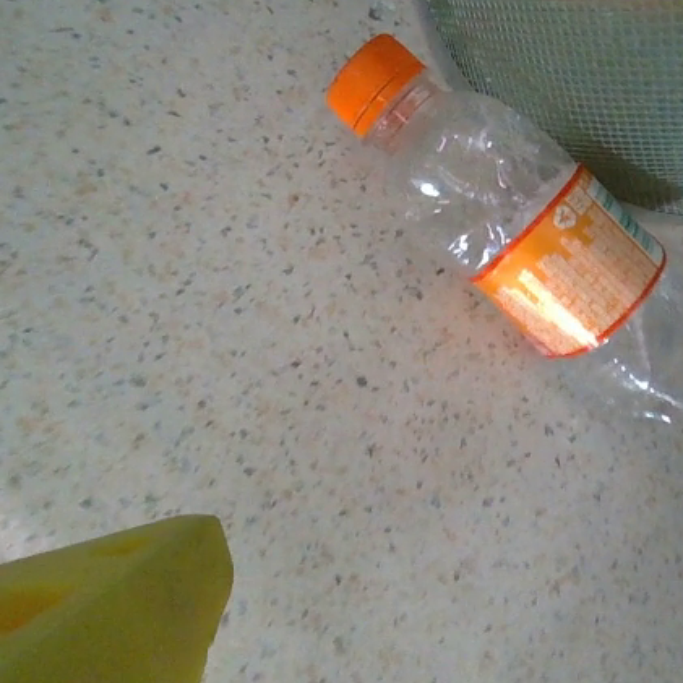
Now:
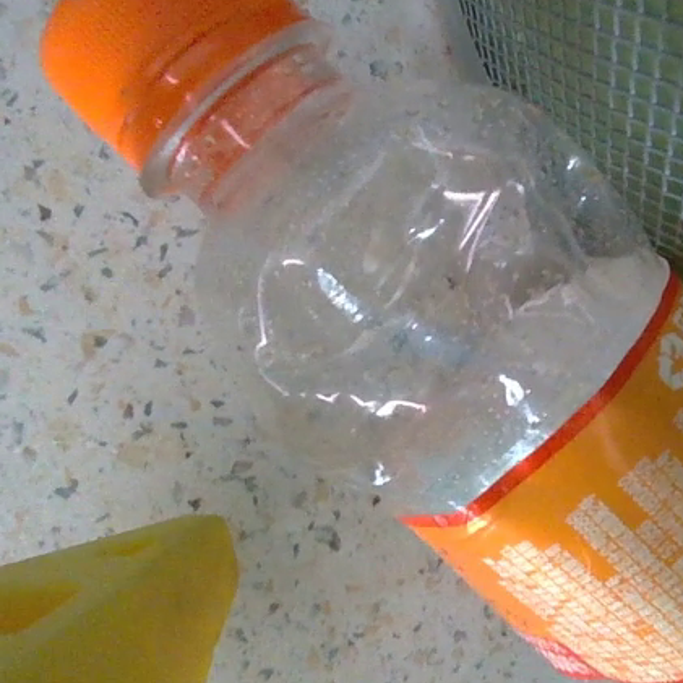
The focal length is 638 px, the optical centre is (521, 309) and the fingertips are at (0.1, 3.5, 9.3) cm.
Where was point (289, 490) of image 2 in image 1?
[393, 269]
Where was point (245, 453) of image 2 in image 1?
[370, 250]
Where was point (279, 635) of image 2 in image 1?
[396, 344]
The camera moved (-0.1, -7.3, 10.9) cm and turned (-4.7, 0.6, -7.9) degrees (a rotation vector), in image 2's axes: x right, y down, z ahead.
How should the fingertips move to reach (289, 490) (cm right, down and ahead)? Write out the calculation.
In image 1: (393, 269)
Lens distortion: small
Without the rotation = (393, 269) rotated by (4.7, -0.6, 7.9) degrees = (395, 198)
Shift in y = 198 - 490 = -292 px
Pixels from centre = 198 - 309 = -111 px
Depth = (focal length * move down - pixels from centre * move ahead) / shift = (638 * (-7.3) - (-111) * 10.9) / (-292) = (-4657.4 - (-1209.9)) / (-292) = -3447.5 / (-292) = 11.8 cm
Right of the camera = (x - centre x) * depth / focal length = (289 - 521) * 11.8 / 638 = -4.3 cm
Down from the camera = (y - centre y) * depth / focal length = (490 - 309) * 11.8 / 638 = 3.3 cm
Offset = (right, down, depth) - fingertips = (-4.3, 3.3, 11.8) - (0.1, 3.5, 9.3) = (-4.4, -0.2, 2.5) cm
Between the fingers? no
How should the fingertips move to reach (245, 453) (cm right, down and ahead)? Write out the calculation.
In image 1: (370, 250)
Lens distortion: small
Without the rotation = (370, 250) rotated by (4.7, -0.6, 7.9) degrees = (374, 176)
Shift in y = 176 - 453 = -277 px
Pixels from centre = 176 - 309 = -133 px
Depth = (focal length * move down - pixels from centre * move ahead) / shift = (638 * (-7.3) - (-133) * 10.9) / (-277) = (-4657.4 - (-1449.7)) / (-277) = -3207.7 / (-277) = 11.6 cm
Right of the camera = (x - centre x) * depth / focal length = (245 - 521) * 11.6 / 638 = -5.0 cm
Down from the camera = (y - centre y) * depth / focal length = (453 - 309) * 11.6 / 638 = 2.6 cm
Offset = (right, down, depth) - fingertips = (-5.0, 2.6, 11.6) - (0.1, 3.5, 9.3) = (-5.1, -0.9, 2.3) cm
Between the fingers? no
